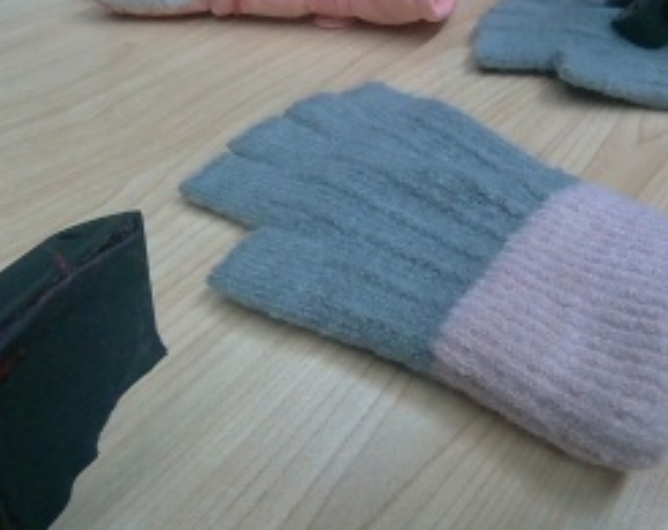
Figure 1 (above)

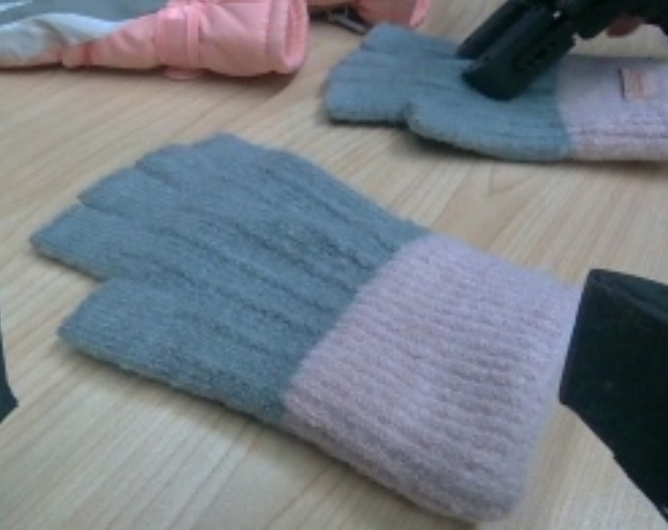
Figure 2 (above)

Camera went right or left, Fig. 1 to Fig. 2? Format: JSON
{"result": "right"}
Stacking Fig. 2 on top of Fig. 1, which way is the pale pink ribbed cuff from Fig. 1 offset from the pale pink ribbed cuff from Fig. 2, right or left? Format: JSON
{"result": "right"}
